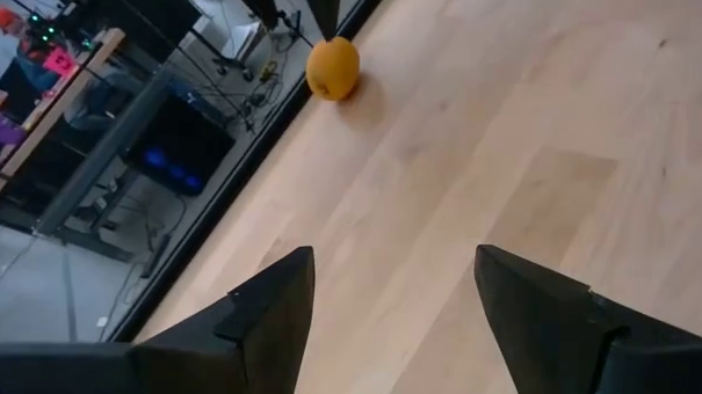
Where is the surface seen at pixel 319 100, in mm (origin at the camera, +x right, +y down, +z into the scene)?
(-38, -118, 462)

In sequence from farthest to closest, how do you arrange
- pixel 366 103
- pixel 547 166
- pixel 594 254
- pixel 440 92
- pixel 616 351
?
pixel 366 103, pixel 440 92, pixel 547 166, pixel 594 254, pixel 616 351

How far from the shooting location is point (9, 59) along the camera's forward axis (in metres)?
3.102

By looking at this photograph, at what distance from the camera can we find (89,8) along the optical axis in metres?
2.422

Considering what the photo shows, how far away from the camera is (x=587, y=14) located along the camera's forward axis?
11.56 inches

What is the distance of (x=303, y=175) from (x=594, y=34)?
0.284 metres

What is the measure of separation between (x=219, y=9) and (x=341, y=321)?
3.528 m

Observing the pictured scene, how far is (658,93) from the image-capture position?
0.755ft

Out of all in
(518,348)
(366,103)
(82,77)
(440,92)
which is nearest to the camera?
(518,348)

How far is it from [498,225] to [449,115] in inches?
4.67

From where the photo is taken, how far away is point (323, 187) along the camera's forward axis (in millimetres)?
374

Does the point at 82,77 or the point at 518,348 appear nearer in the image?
the point at 518,348

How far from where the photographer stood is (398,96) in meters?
0.378

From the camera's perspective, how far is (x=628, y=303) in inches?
7.32

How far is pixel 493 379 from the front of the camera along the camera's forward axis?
20.3 cm

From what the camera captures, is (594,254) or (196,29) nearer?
(594,254)

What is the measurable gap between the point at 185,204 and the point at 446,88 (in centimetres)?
253.5

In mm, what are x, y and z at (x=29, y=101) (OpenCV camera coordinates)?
(-2704, -806, 3196)

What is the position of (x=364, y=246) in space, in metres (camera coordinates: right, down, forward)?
(0.011, 0.040, 0.306)

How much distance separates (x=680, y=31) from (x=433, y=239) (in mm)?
212

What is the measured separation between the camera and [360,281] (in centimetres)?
29.0

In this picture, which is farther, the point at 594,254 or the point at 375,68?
the point at 375,68

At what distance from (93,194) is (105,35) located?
112.6 centimetres
